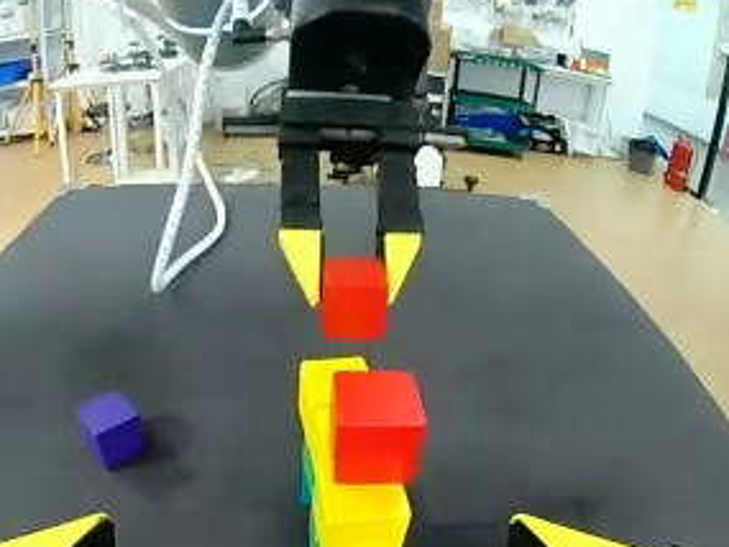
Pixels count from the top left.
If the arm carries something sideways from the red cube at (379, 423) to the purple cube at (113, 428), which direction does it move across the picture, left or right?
Left.

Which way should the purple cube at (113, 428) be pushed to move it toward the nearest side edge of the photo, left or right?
Left.

